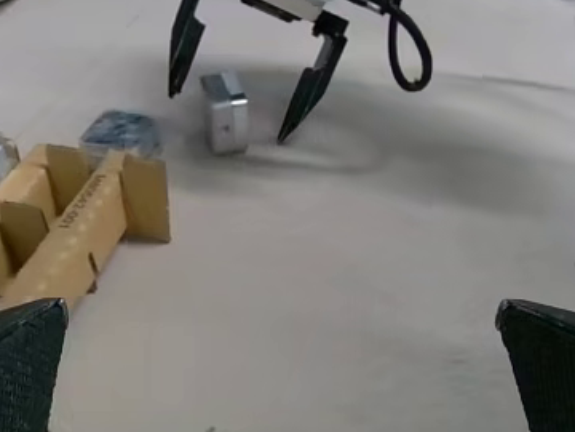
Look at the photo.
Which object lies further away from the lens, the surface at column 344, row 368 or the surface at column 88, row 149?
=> The surface at column 88, row 149
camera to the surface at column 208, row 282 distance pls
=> 12.2 in
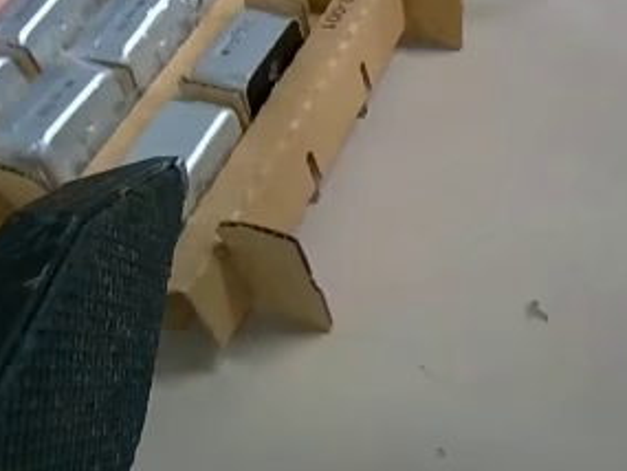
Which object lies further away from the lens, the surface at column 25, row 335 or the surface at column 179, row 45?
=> The surface at column 179, row 45
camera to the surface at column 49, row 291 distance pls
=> 2.8 in
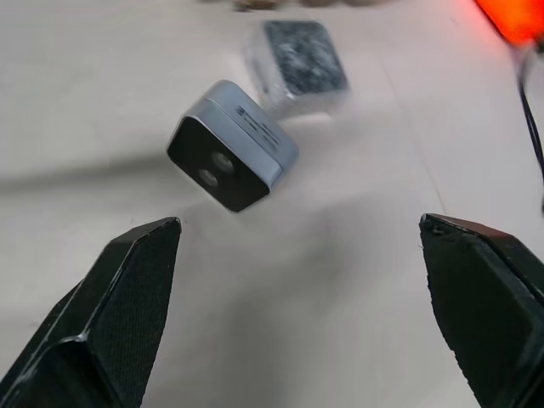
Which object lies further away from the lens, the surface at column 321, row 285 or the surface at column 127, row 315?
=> The surface at column 321, row 285
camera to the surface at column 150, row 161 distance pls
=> 5.4 in
